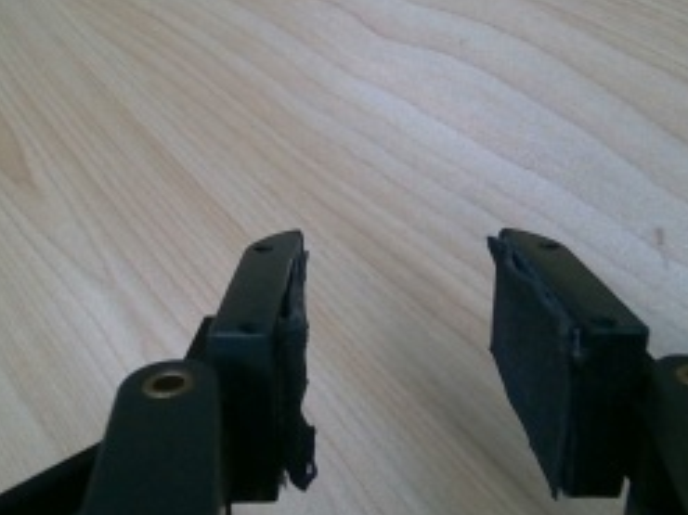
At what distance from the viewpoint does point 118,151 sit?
0.19 meters

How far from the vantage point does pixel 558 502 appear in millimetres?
127

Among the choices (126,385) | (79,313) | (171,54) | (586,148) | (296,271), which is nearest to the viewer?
(126,385)

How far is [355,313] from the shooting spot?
0.15 meters

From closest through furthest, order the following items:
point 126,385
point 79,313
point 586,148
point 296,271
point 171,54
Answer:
point 126,385 → point 296,271 → point 586,148 → point 79,313 → point 171,54

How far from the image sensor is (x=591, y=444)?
0.240 ft

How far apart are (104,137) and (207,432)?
15.6 cm

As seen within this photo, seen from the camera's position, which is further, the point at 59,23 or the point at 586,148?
the point at 59,23

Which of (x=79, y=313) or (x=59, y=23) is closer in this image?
(x=79, y=313)

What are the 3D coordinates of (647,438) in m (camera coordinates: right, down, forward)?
(0.034, 0.020, 0.067)

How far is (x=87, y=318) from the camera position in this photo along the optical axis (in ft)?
0.56

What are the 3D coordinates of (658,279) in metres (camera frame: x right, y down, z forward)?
(0.072, 0.005, 0.137)

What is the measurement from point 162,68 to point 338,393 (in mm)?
122

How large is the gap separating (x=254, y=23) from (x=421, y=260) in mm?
99

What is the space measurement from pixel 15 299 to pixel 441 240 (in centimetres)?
12.6

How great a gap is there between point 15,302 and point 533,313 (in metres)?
0.16

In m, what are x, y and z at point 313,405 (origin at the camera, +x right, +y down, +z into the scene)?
(-0.007, 0.035, 0.147)

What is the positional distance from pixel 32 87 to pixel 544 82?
17.1 cm

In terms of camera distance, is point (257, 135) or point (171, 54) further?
point (171, 54)

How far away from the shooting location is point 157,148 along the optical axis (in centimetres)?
18.6

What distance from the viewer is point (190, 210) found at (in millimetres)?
175

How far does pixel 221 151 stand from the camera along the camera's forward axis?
0.18 metres

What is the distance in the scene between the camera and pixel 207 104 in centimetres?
18.7
